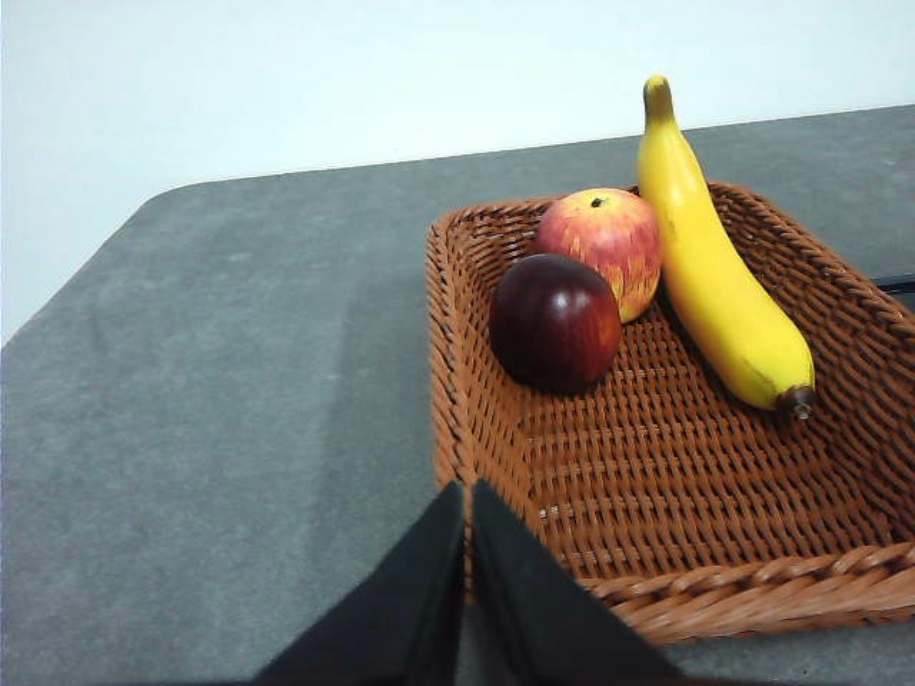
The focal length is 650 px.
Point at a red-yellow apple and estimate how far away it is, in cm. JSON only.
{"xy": [604, 243], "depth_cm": 33.2}
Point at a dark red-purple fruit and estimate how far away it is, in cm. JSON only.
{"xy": [556, 322], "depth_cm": 29.5}
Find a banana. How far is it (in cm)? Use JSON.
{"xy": [715, 273], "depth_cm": 33.1}
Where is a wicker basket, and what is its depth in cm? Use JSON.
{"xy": [601, 473], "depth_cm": 27.9}
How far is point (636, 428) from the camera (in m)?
0.30
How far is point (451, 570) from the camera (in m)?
0.10
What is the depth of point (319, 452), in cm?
31.7
